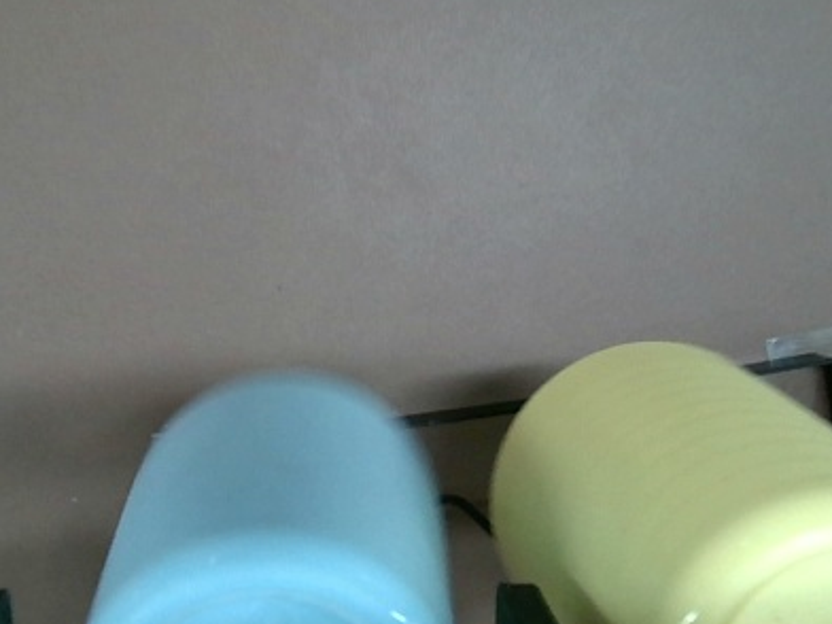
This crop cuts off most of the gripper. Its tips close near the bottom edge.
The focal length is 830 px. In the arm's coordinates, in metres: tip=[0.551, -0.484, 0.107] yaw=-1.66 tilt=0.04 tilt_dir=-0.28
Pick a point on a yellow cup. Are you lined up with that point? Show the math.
Yellow cup: at (731, 540)
Spot straight below the gripper: (258, 602)
Gap right in the image ≈ 0.076 m
Gap up in the image ≈ 0.025 m
Image right, in the arm's axes = (cos(yaw), sin(yaw)) = (cos(-1.66), sin(-1.66)) = (-0.089, -0.996)
Image up, in the arm's axes = (-sin(yaw), cos(yaw)) = (0.996, -0.089)
Move = gap right × image right + gap up × image up = 0.076 × (-0.089, -0.996) + 0.025 × (0.996, -0.089) = (0.018, -0.078) m
New position = tip + move = (0.551, -0.484) + (0.018, -0.078) = (0.569, -0.562) m
Distance to move = √(0.018² + (-0.078)²) = 0.080 m
Lined up (within 0.02 m)? 0.080 ≥ 0.02, so no
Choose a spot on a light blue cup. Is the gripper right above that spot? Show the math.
Light blue cup: at (264, 591)
Spot straight below the gripper: (258, 602)
Gap right in the image ≈ 0.003 m
Gap up in the image ≈ 0.018 m
Image right, in the arm's axes = (cos(yaw), sin(yaw)) = (cos(-1.66), sin(-1.66)) = (-0.089, -0.996)
Image up, in the arm's axes = (-sin(yaw), cos(yaw)) = (0.996, -0.089)
Move = gap right × image right + gap up × image up = 0.003 × (-0.089, -0.996) + 0.018 × (0.996, -0.089) = (0.018, -0.005) m
New position = tip + move = (0.551, -0.484) + (0.018, -0.005) = (0.569, -0.489) m
Distance to move = √(0.018² + (-0.005)²) = 0.019 m
Lined up (within 0.02 m)? 0.019 < 0.02, so yes
